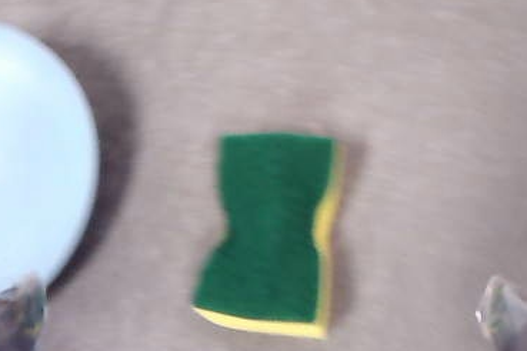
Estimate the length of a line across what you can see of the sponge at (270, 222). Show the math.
Physical size ≈ 10.4 cm
Endpoints: (258, 331), (280, 133)
Apparent size = √((280 − 258)² + (331 − 133)²) = 199 px
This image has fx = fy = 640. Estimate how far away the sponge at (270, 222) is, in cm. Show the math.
Depth = focal length × physical size / apparent size = 640 × 10.4 / 199 = 33.4 cm
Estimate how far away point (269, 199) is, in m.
0.34
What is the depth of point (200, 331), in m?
0.35
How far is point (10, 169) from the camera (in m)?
0.43
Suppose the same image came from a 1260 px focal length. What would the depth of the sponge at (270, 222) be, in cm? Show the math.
Depth = focal length × physical size / apparent size = 1260 × 10.4 / 199 = 65.8 cm
